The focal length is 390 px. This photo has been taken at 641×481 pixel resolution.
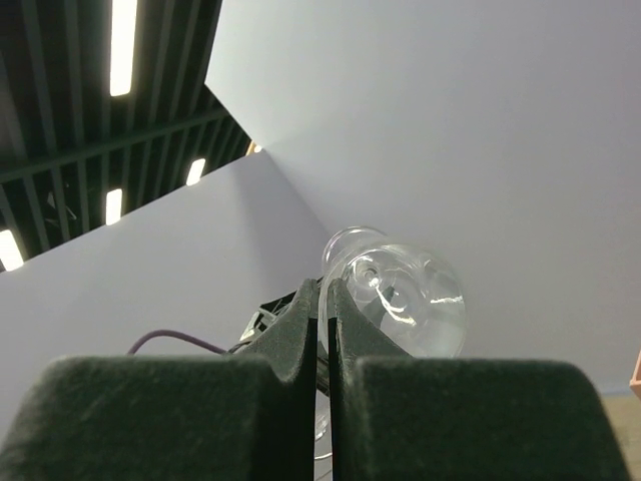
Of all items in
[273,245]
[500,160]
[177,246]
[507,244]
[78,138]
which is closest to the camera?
[500,160]

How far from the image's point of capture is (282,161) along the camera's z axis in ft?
3.716

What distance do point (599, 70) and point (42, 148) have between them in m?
2.608

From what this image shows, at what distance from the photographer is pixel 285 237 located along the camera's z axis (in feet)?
3.505

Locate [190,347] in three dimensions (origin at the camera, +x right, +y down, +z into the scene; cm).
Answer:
(-30.0, 22.3, 86.2)

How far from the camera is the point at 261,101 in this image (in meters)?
1.071

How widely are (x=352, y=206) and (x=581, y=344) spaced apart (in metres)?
0.581

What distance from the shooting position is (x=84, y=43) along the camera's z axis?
1839mm

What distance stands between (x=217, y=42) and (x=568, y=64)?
888 millimetres

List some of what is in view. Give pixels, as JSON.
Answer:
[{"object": "glass", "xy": [406, 302]}]

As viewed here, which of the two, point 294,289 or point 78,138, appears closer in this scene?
point 294,289

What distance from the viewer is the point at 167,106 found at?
2582 mm

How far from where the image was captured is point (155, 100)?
2.414 m

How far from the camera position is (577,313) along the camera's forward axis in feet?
2.376

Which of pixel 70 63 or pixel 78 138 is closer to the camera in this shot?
pixel 70 63

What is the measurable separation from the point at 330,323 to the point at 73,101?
8.084 feet

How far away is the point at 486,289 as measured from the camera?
0.845 meters

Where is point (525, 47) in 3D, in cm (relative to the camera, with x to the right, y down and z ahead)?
(30.0, -30.0, 58.7)
